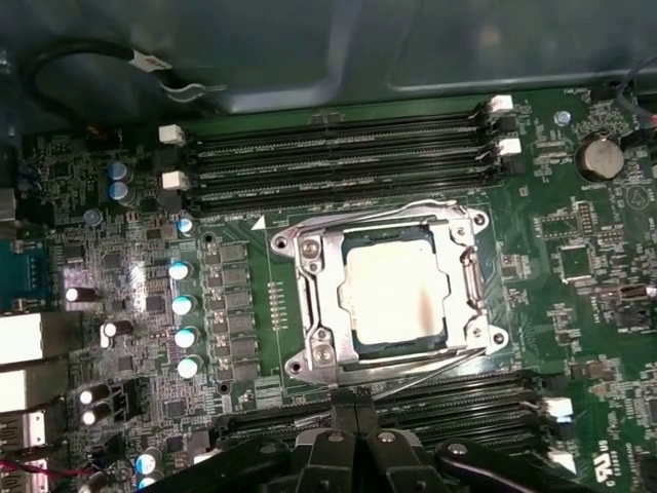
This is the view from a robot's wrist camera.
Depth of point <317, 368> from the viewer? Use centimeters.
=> 17.8 centimeters
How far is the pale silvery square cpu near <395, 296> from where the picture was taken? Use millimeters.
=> 179 millimeters
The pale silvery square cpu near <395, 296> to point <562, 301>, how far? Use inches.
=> 3.3 inches
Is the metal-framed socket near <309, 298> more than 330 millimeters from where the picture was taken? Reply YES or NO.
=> NO
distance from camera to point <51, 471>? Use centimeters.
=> 14.2 centimeters
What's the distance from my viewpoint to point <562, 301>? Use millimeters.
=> 193 millimeters
